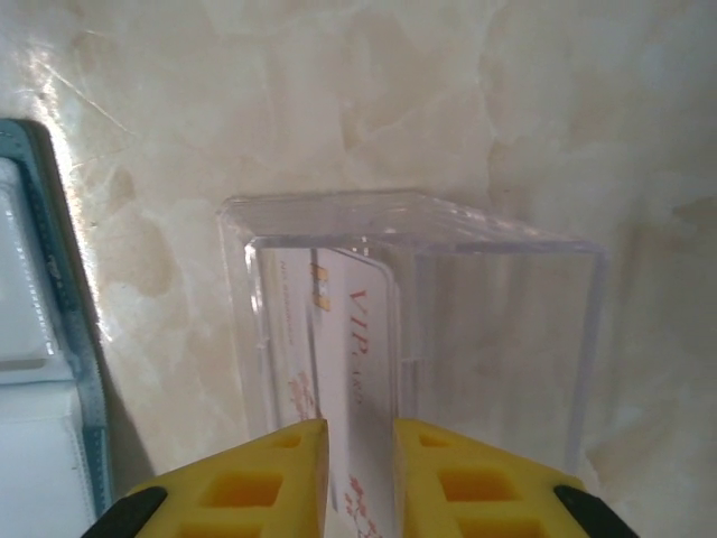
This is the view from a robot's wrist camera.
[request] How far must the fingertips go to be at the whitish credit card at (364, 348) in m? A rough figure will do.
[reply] 0.02
